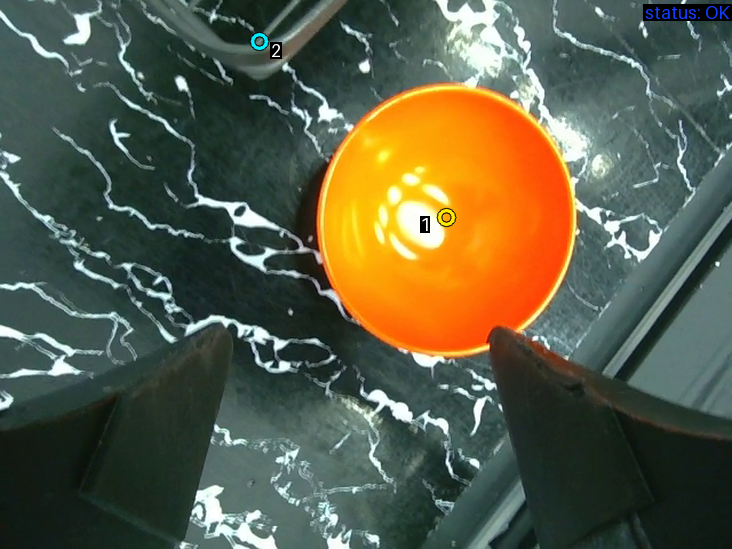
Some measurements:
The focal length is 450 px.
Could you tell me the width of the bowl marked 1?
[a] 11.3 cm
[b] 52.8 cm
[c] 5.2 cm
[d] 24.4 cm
[a]
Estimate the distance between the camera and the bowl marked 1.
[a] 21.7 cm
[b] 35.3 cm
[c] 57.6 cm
[a]
